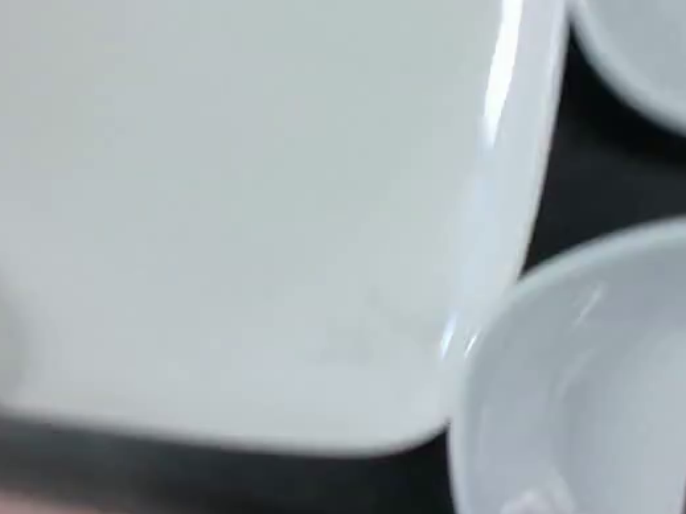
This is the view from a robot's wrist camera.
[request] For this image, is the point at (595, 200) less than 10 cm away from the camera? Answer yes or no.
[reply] no
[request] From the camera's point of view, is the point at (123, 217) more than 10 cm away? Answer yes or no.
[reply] yes
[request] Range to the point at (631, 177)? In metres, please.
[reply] 0.316 m
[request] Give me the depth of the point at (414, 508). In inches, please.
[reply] 12.8 in
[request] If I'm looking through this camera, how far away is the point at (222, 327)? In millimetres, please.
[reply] 326 mm
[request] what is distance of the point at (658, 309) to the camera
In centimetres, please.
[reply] 31.4 cm
